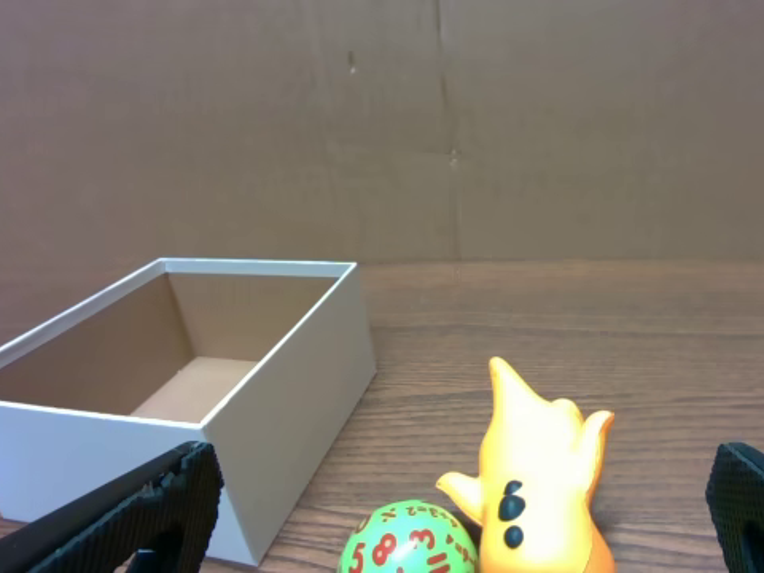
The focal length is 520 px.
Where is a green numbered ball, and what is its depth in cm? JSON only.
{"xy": [409, 540], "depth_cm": 21.9}
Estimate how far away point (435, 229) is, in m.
0.63
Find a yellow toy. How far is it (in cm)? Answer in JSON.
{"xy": [527, 498], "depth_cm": 23.7}
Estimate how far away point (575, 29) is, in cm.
51.3
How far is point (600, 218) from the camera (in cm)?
59.5
